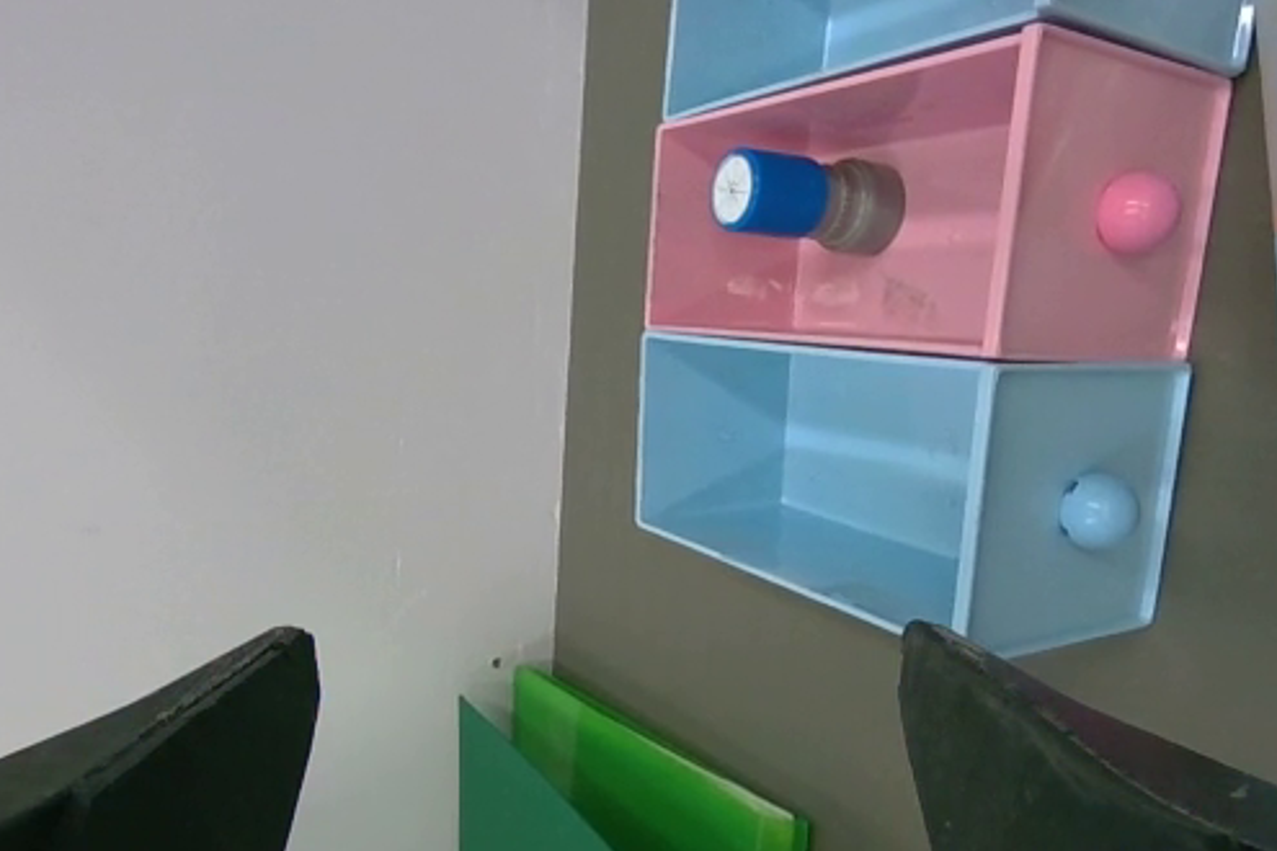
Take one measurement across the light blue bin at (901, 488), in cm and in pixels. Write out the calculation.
Physical size: about 18.1 cm
Edges: (640, 482), (1170, 514)
Size in pixels = sqrt((1170 - 640)^2 + (514 - 482)^2) = 531 px
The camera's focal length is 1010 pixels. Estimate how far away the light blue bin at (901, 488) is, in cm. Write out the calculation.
Depth = focal length * physical size / size in pixels = 1010 * 18.1 / 531 = 34.4 cm
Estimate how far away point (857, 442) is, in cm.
37.6
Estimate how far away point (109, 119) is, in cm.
45.9
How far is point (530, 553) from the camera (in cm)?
60.0
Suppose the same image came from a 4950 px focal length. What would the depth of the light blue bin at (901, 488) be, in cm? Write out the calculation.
Depth = focal length * physical size / size in pixels = 4950 * 18.1 / 531 = 168.7 cm
